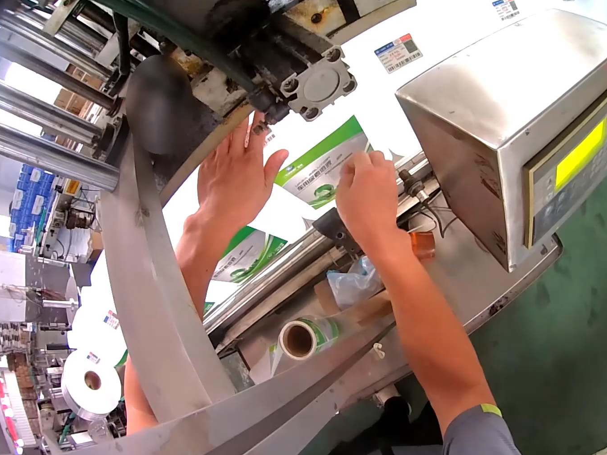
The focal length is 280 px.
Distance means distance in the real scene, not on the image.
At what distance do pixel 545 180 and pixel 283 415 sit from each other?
0.233 metres

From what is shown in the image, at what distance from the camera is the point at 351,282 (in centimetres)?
64.3

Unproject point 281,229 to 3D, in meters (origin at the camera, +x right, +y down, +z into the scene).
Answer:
(-0.044, 0.003, 0.558)

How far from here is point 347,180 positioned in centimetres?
37.6

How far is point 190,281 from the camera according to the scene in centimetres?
29.5

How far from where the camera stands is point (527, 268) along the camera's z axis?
53.8 cm

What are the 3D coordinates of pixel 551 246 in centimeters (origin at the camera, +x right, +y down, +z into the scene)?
(65.8, 3.3, 51.8)

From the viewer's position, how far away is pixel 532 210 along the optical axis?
0.533ft

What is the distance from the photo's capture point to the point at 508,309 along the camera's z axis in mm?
966

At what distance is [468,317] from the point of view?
0.632 metres

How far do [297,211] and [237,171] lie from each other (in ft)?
1.065

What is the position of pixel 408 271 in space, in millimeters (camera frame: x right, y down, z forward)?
(128, 54, 317)

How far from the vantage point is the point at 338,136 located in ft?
1.265

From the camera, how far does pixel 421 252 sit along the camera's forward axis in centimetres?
62.9
